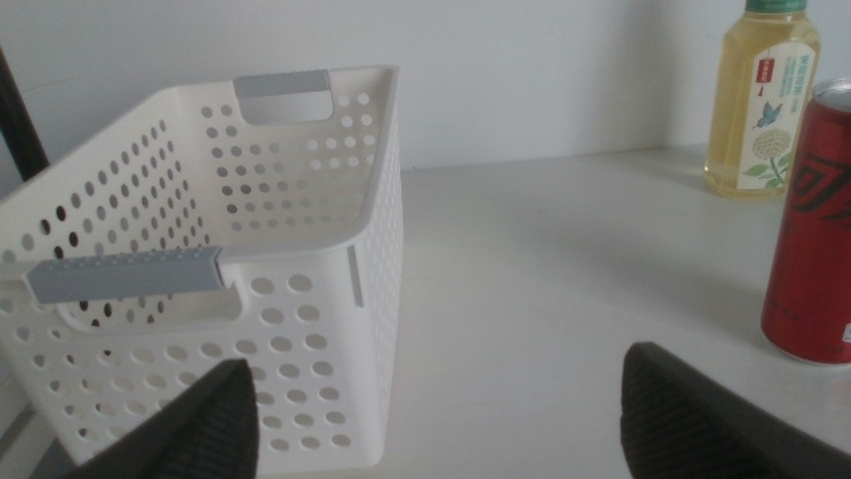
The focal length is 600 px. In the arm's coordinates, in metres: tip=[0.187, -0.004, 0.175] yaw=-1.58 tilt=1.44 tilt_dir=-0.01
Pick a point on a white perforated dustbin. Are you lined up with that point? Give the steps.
White perforated dustbin: pixel (200, 266)
Where the gripper would land if lowered vertically: below the image
Error right in the image ≈ -0.089 m
Error up in the image ≈ 0.104 m
Image right, in the arm's axes = (cos(yaw), sin(yaw)) = (cos(-1.58), sin(-1.58)) = (-0.009, -1.000)
Image up, in the arm's axes = (-sin(yaw), cos(yaw)) = (1.000, -0.009)
Move = error right · image right + error up · image up = -0.089 · (-0.009, -1.000) + 0.104 · (1.000, -0.009) = (0.105, 0.088) m
Goal = tip + move = (0.187, -0.004) + (0.105, 0.088) = (0.292, 0.084) m
Distance to move = √(0.105² + 0.088²) = 0.137 m
Lined up (within 0.02 m)? 0.137 ≥ 0.02, so no
